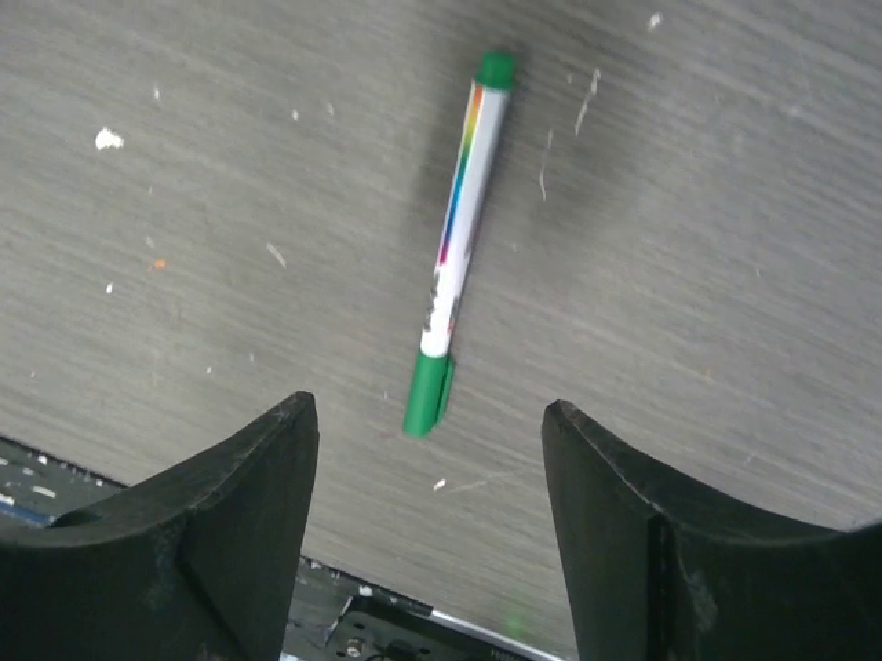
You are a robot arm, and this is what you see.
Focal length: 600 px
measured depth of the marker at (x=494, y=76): 16 centimetres.
